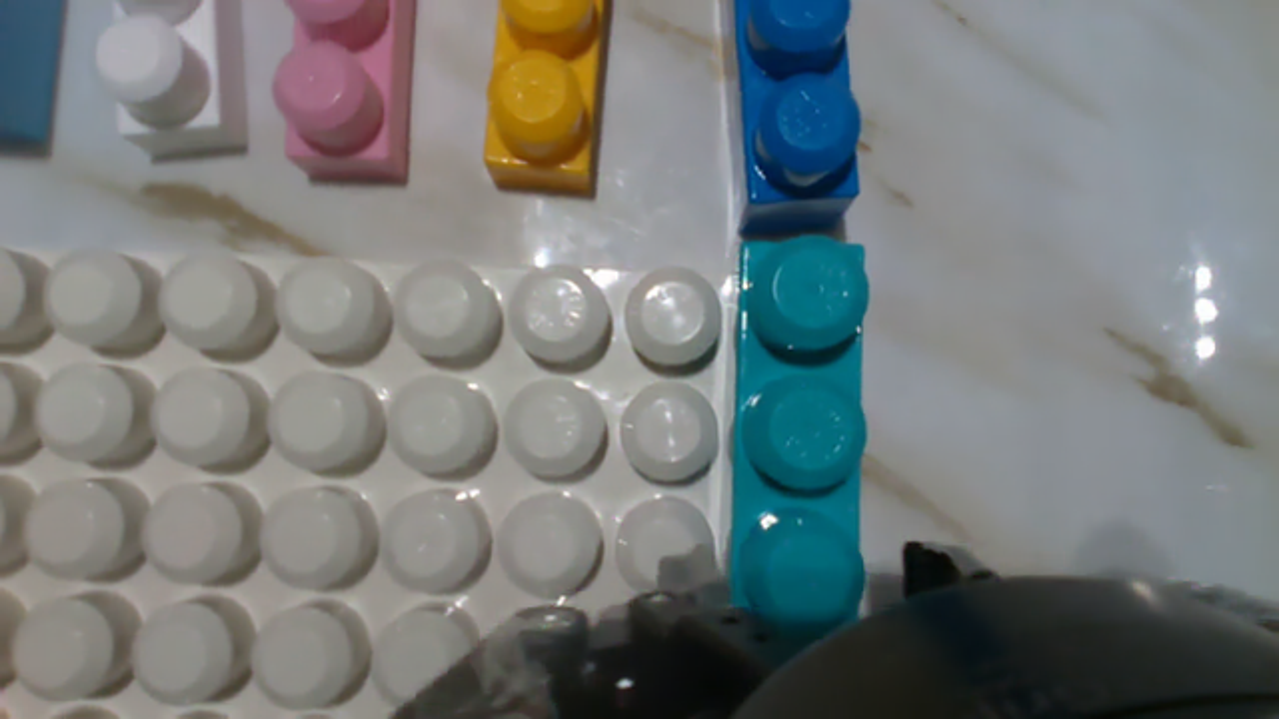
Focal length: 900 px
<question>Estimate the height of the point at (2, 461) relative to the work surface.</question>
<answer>Approx. 23 millimetres.</answer>
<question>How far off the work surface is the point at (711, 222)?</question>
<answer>Approx. 0 millimetres.</answer>
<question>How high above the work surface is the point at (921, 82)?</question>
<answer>Approx. 0 millimetres.</answer>
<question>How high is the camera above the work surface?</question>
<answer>Approx. 283 millimetres.</answer>
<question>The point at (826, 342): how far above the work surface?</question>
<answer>Approx. 75 millimetres.</answer>
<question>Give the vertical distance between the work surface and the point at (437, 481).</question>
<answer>Approx. 25 millimetres.</answer>
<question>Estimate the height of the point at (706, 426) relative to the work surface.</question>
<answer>Approx. 38 millimetres.</answer>
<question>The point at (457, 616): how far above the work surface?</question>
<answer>Approx. 30 millimetres.</answer>
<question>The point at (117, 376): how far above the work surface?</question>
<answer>Approx. 36 millimetres.</answer>
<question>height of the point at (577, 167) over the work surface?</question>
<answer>Approx. 17 millimetres.</answer>
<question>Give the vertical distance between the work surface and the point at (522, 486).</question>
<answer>Approx. 25 millimetres.</answer>
